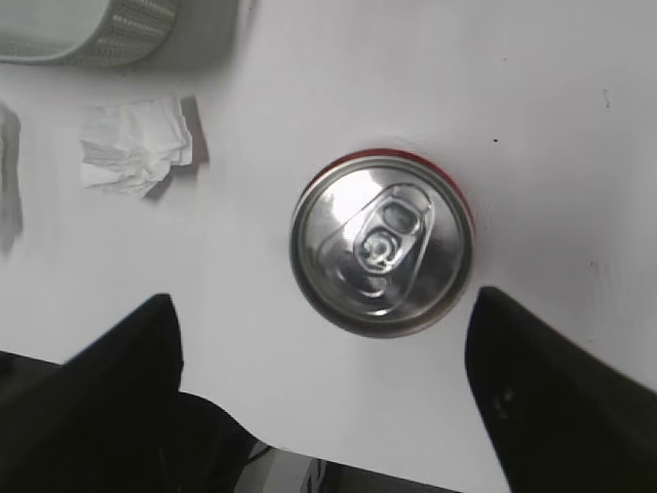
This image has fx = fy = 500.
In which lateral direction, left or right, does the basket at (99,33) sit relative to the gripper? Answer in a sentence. With the gripper as reference, the basket at (99,33) sits to the left.
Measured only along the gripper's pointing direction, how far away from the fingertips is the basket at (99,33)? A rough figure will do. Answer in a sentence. Projected onto the approach axis, the distance from the fingertips to the basket at (99,33) comes to 13 centimeters.
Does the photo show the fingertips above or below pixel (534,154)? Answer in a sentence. The fingertips appear below pixel (534,154) in the photo.
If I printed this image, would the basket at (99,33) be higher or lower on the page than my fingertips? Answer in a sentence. The basket at (99,33) is higher in the image.
